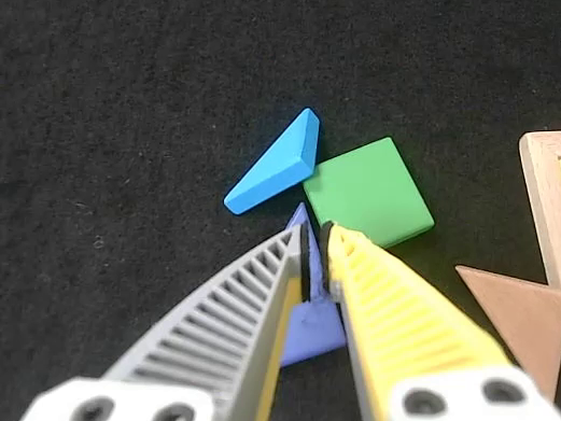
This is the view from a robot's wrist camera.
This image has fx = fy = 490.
The width across the green square works out to 3 cm.
The longest visible dimension of the blue triangle at (288, 163) is 4 cm.
The green square has a depth from the camera of 17 cm.
